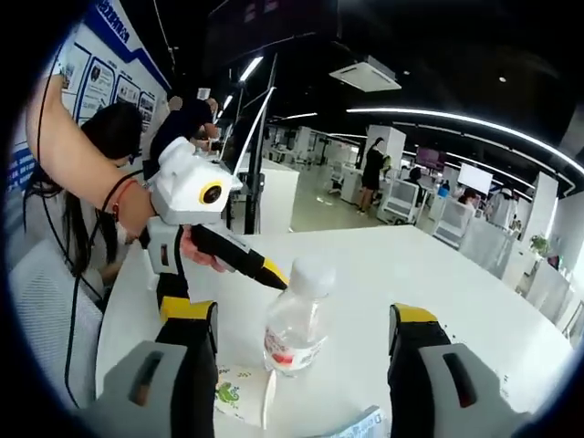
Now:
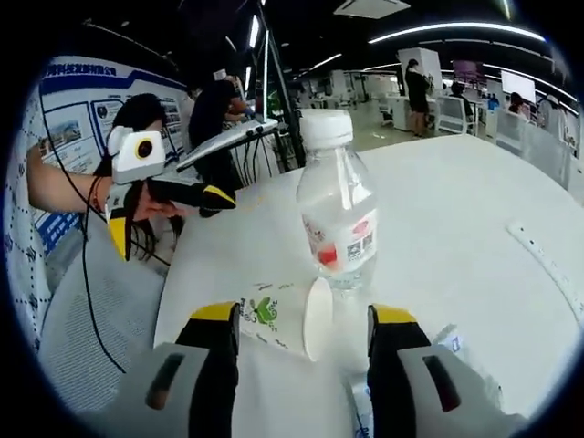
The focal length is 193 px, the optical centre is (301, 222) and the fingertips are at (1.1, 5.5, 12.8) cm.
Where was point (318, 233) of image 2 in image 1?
[281, 346]
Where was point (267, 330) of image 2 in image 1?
[228, 406]
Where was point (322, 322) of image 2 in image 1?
[270, 401]
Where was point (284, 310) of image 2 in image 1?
[245, 395]
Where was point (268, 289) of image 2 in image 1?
[227, 374]
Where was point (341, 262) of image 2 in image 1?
[294, 364]
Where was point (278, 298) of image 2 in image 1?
[239, 385]
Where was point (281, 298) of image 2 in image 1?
[242, 386]
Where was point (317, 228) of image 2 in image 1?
[281, 344]
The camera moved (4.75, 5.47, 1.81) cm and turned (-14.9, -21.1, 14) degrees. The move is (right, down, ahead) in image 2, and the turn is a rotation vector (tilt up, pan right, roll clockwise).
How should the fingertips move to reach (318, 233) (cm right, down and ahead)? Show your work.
In image 1: (281, 346)
Lens distortion: significant, but it mostly cancels in the depth
Without the rotation = (281, 346) rotated by (14.9, 21.1, -14) degrees = (374, 281)
Disparity in x = 374 - 318 = 56 px
Pixels from centre = 374 - 301 = 73 px
Depth = (focal length × move right - pixels from centre × move ahead) / disparity = (193 × 4.75 - 73 × 1.81) / 56 = (916.75 - 132.13) / 56 = 784.62 / 56 = 14.0 cm
Right of the camera = (x - centre x) × depth / focal length = (318 - 301) × 14.0 / 193 = 1.2 cm
Down from the camera = (y - centre y) × depth / focal length = (233 - 222) × 14.0 / 193 = 0.8 cm
Offset = (right, down, depth) - fingertips = (1.2, 0.8, 14.0) - (1.1, 5.5, 12.8) = (0.1, -4.7, 1.2) cm
Between the fingers? no
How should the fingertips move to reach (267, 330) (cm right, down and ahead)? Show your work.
In image 1: (228, 406)
Lens distortion: too large to triangulate
Estimated depth ≈ 13.6 cm
Right of the camera ≈ -2.7 cm
Down from the camera ≈ 8.7 cm
Offset = (right, down, depth) - fingertips = (-2.7, 8.7, 13.6) - (1.1, 5.5, 12.8) = (-3.8, 3.2, 0.8) cm
Between the fingers? no
